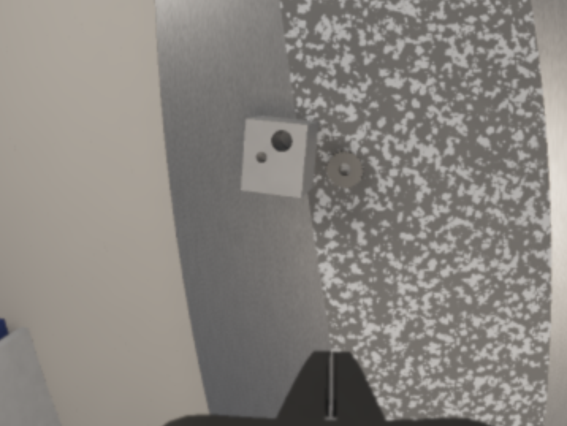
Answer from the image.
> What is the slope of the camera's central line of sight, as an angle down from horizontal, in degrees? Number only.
70
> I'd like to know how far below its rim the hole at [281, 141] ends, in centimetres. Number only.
3.4
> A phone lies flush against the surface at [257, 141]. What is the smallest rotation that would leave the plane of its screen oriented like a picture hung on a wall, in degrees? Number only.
90
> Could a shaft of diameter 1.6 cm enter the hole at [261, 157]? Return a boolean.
false
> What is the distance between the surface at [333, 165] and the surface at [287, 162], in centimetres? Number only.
5.3
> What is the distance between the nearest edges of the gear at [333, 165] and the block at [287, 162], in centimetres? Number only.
1.2
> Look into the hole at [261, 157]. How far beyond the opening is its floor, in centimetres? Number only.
1.5
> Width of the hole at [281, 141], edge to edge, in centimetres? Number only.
1.9
